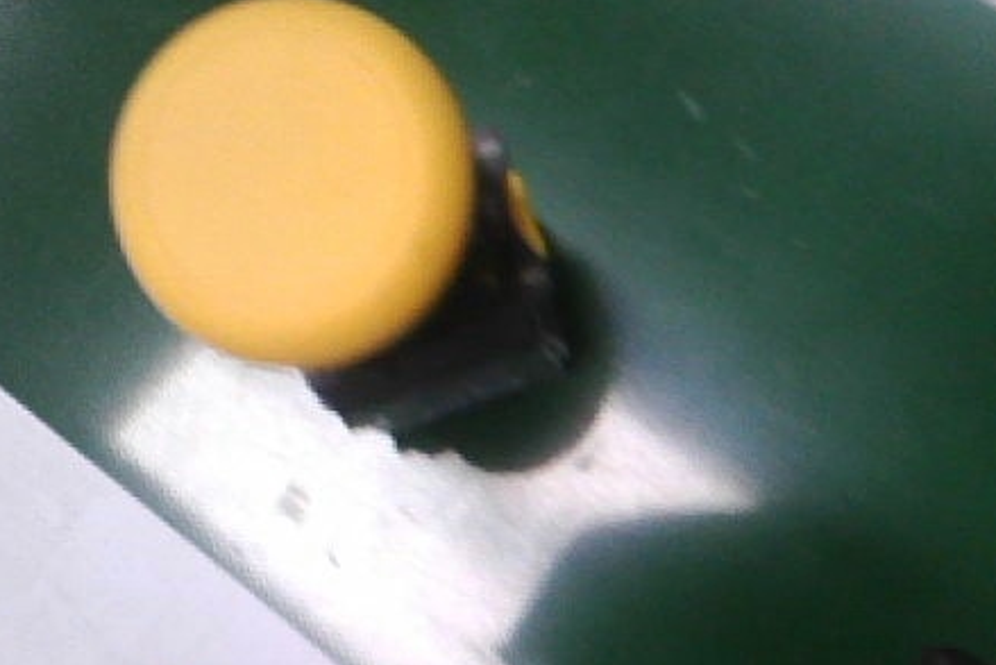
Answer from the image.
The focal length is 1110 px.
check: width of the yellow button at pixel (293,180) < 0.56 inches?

no

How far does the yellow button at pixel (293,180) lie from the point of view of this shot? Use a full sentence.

The range from the camera to the yellow button at pixel (293,180) is 3.5 inches.

